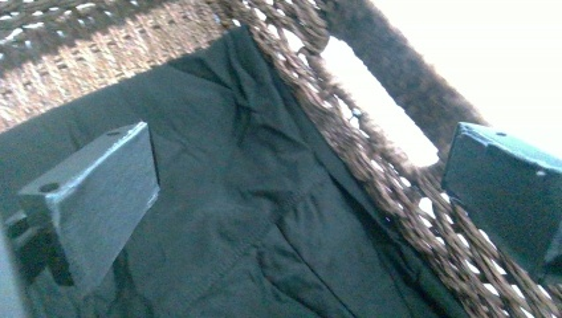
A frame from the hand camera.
Could you check which is nearer to the camera, pixel (387, 52) or the dark cloth at (252, 219)?
Pixel (387, 52).
What depth would a depth sensor at the camera report for pixel (318, 88) (centimeters)? Roughly is fine.
Approx. 16 cm.
Check whether the distance from the camera to pixel (216, 211) is below 40 cm. (yes/no)
Yes.
I'm trying to tell which is farther from the camera, pixel (326, 183) or pixel (104, 219).
Pixel (326, 183).
what depth is pixel (467, 150) at
(Unit: centimeters) Roughly is fine.
Approx. 8 cm.
How far away does pixel (493, 45) sit from the point where this was shot (centimeters)? Roughly is fine.
Approx. 27 cm.
